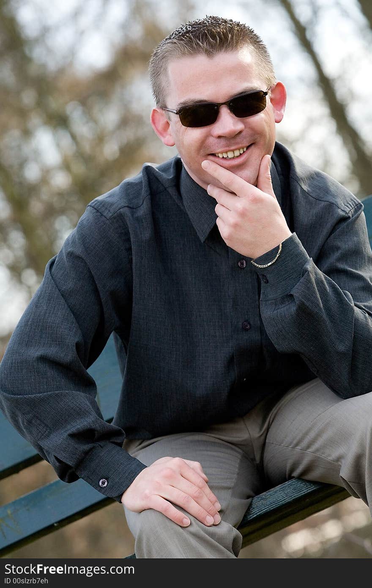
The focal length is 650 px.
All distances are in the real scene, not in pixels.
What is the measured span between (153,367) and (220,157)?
0.75 metres

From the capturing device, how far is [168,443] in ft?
7.27

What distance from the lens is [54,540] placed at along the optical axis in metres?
8.91

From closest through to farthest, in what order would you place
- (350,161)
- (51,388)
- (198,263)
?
(51,388) → (198,263) → (350,161)

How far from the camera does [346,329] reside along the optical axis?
6.44 feet

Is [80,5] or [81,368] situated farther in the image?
[80,5]

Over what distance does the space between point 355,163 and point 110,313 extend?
246 inches

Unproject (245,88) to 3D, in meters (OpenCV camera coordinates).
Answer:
(0.20, -0.68, 2.17)

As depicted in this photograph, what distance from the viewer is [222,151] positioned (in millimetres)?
2186

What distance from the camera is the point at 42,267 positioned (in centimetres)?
838

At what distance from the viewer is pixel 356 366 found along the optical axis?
2004mm

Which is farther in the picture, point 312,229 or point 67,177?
point 67,177

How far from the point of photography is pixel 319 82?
310 inches

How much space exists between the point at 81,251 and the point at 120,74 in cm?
676

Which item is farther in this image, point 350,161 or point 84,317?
point 350,161

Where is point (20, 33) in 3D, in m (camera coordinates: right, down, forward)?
(-2.14, -3.36, 8.42)

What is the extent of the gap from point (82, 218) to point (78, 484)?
116 centimetres

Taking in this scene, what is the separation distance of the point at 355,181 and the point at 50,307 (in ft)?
21.4

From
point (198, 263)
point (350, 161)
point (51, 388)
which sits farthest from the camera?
point (350, 161)

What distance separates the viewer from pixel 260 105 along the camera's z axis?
2.17 m

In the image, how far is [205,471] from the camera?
205 cm

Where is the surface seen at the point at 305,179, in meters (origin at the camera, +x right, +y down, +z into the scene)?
(0.45, -0.43, 2.44)

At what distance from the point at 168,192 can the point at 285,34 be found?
6244mm
